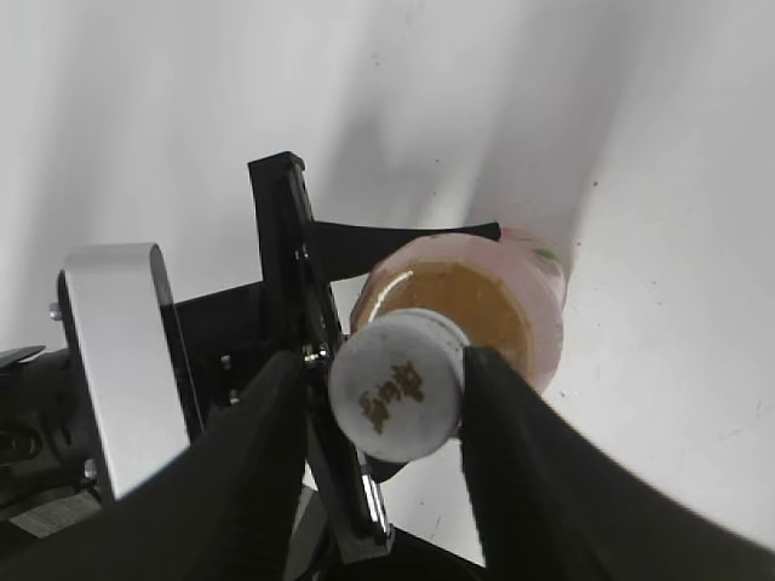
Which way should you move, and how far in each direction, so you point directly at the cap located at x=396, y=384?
0.2 centimeters right and 0.3 centimeters up in the gripper's own frame.
